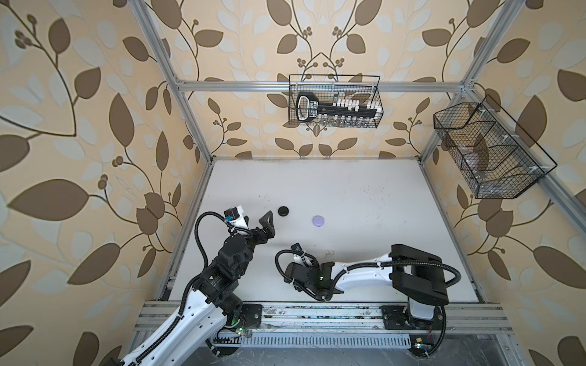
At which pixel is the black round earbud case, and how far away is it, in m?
(283, 211), 1.010 m
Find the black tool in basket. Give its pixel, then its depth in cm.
(308, 108), 85.2 cm
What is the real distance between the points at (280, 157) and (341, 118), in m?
0.466
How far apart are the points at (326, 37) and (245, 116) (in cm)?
48.2
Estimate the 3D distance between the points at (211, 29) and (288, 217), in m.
0.779
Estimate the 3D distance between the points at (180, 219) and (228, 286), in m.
0.580
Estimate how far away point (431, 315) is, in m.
0.592
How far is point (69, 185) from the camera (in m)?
0.543
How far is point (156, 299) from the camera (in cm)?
83.7
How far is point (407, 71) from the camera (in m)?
0.902
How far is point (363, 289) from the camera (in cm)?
52.8
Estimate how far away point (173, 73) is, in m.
0.901
